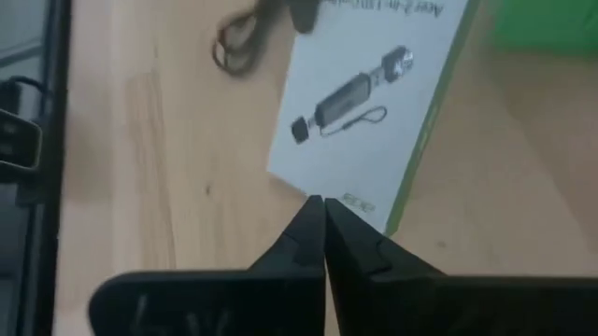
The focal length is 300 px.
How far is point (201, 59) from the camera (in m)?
0.254
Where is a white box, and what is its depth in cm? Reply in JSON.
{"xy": [370, 66], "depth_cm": 14.4}
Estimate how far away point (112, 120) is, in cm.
25.1
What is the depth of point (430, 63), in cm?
12.8
